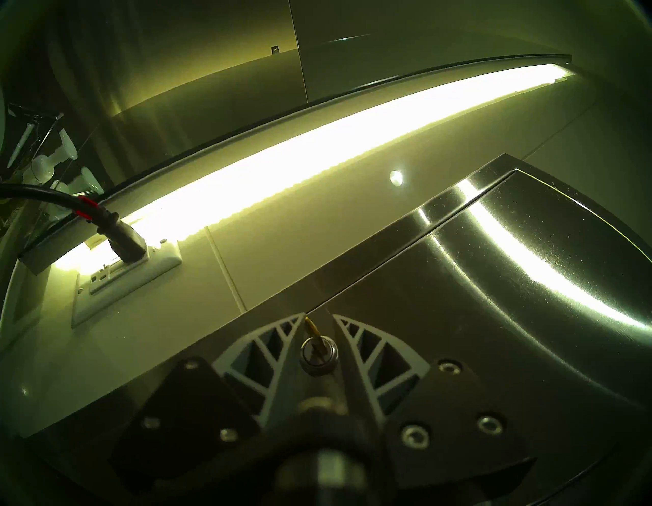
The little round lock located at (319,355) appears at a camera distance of 135 mm.
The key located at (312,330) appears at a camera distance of 143 mm.
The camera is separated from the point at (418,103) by 337 mm.
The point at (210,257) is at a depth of 210 mm.
